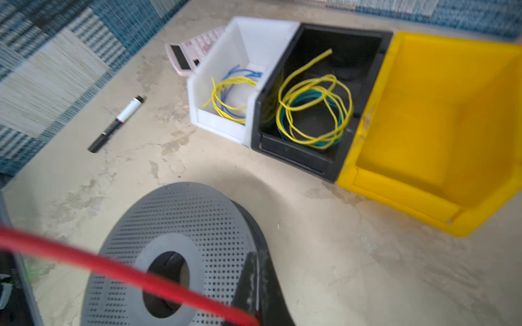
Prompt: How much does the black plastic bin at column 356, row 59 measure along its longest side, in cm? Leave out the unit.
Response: 18.1

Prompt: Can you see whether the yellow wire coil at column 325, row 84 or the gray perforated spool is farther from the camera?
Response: yellow wire coil

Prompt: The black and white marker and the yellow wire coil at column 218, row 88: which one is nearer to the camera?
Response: yellow wire coil

